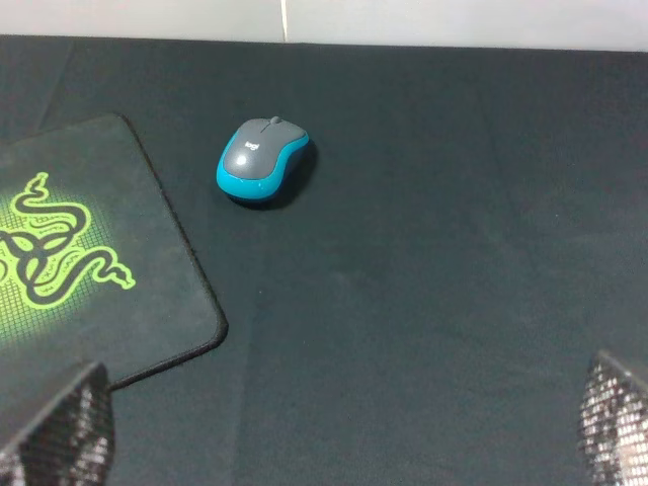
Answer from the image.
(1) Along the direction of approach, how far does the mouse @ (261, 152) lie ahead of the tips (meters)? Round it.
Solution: 0.38
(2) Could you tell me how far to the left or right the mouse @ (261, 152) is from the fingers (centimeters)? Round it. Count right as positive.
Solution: -5
